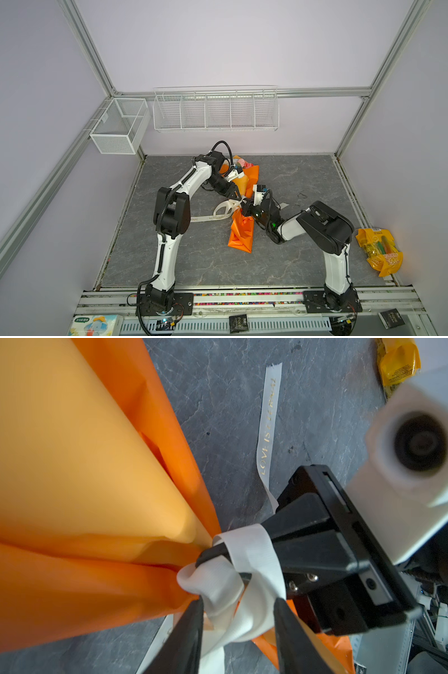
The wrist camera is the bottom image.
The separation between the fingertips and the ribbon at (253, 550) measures 3.1 cm.
